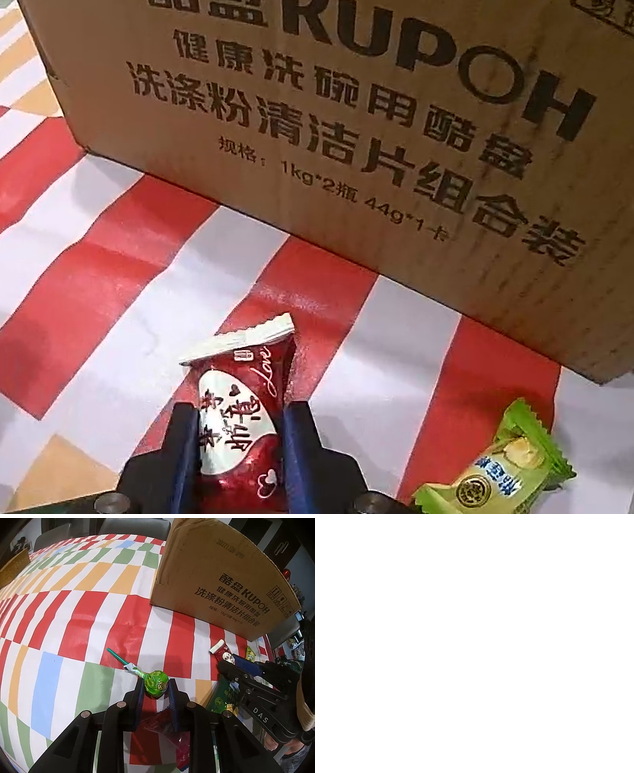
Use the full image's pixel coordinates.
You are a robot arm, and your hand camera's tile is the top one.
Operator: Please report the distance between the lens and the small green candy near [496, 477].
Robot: 10.9 cm
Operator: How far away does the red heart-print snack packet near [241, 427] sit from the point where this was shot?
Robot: 10.8 cm
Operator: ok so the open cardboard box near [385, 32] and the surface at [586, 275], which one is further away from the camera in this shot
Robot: The surface at [586, 275]
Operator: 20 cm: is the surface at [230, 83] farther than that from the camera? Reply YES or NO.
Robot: NO
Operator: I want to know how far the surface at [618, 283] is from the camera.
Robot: 10.2 cm
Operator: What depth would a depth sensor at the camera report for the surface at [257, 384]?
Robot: 11.7 cm
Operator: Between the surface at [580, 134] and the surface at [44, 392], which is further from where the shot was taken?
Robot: The surface at [44, 392]
